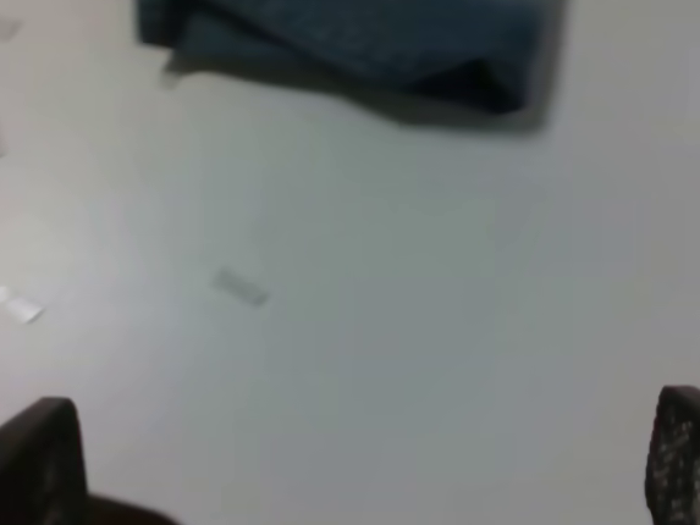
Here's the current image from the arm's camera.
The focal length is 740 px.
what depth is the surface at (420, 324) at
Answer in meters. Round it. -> I'd estimate 0.40 m.
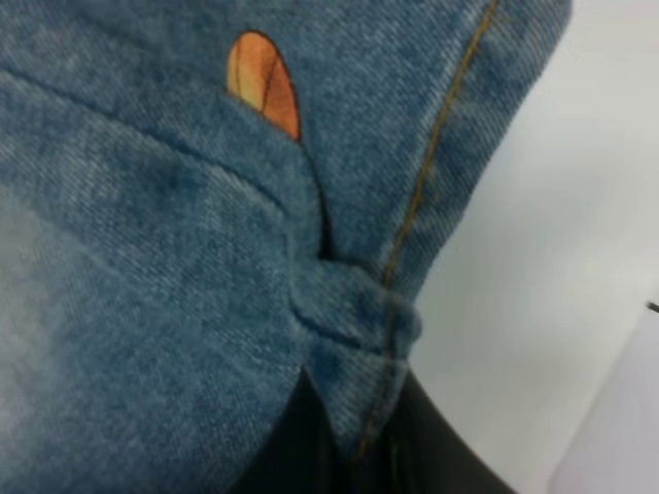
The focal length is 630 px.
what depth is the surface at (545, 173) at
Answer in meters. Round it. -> I'd estimate 0.29 m.
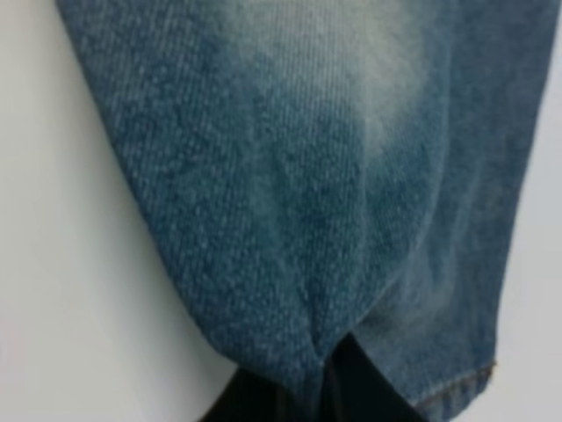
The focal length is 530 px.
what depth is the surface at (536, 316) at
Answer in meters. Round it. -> I'd estimate 0.25 m.
